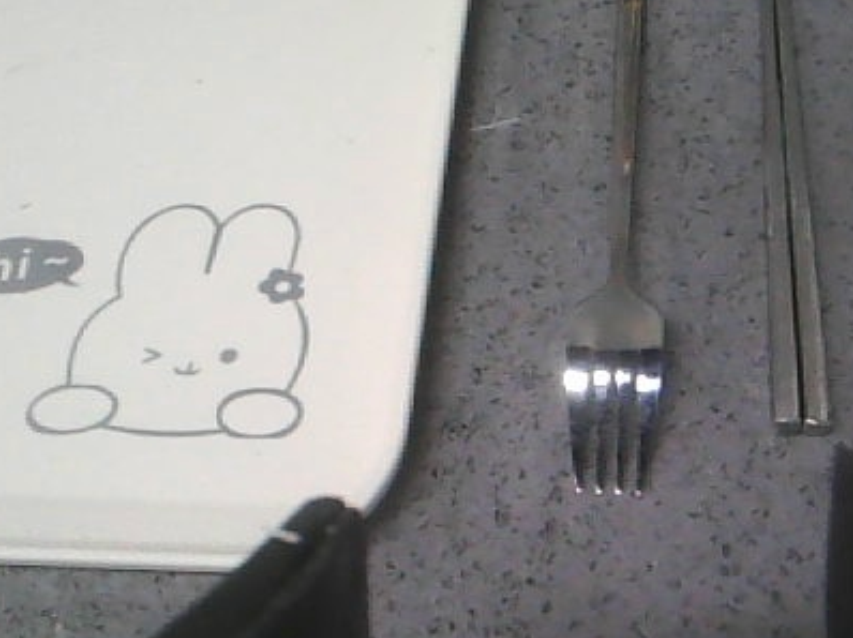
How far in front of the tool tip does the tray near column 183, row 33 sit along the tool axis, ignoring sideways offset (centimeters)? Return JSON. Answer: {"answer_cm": 24.2}
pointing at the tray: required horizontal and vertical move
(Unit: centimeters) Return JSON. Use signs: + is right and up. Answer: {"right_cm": -13.1, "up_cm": 2.5}
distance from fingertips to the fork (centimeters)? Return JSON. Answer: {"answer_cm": 15.2}
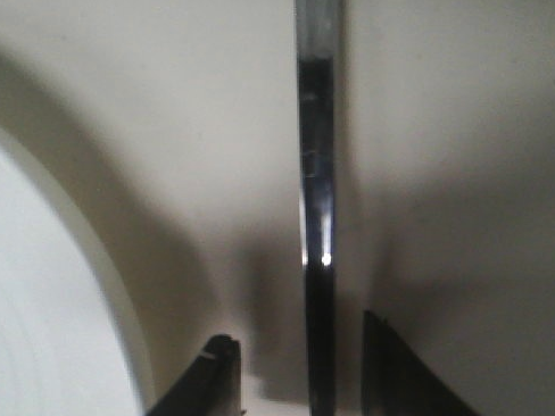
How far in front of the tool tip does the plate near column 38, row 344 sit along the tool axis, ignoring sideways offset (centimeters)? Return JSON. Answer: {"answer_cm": 2.6}
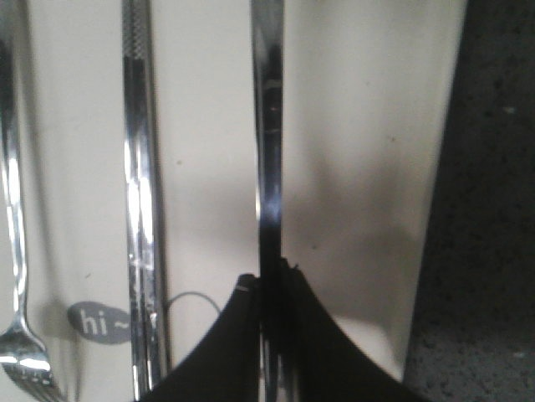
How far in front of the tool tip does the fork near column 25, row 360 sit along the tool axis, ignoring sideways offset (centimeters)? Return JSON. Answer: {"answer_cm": 2.9}
